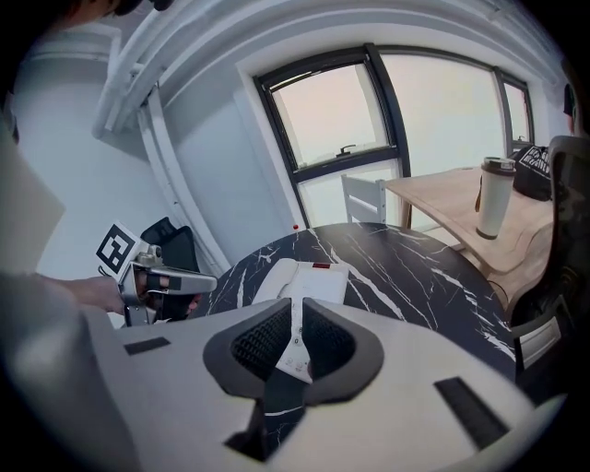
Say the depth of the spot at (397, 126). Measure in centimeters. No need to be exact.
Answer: 73 centimeters
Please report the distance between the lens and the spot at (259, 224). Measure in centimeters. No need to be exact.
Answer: 104 centimeters
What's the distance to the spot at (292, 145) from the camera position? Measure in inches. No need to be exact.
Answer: 41 inches
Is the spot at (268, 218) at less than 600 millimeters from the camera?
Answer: no
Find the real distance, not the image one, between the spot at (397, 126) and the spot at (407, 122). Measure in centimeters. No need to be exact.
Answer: 14 centimeters
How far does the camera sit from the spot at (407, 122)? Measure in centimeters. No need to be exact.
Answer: 72 centimeters
